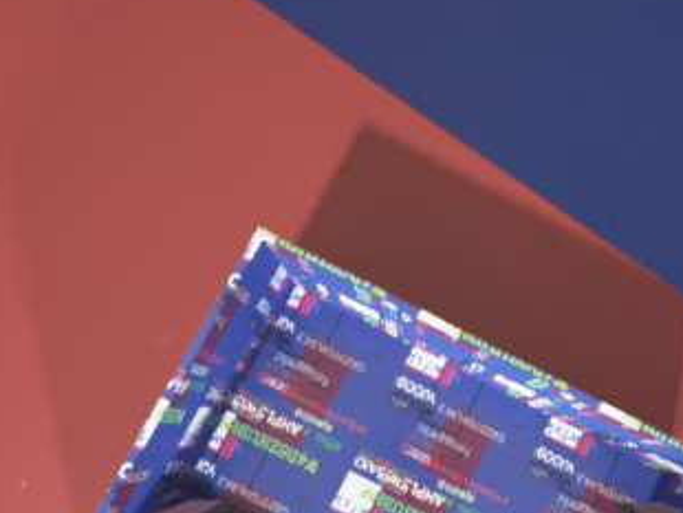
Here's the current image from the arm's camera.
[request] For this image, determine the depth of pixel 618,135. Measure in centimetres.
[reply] 135.4 centimetres
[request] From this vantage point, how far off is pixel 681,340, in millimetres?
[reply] 333 millimetres
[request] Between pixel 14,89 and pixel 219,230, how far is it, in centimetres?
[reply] 11.9 centimetres
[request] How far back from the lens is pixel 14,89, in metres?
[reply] 0.393 metres
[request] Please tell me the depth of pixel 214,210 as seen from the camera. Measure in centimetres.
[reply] 37.0 centimetres
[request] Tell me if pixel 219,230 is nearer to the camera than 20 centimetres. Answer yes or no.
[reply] no
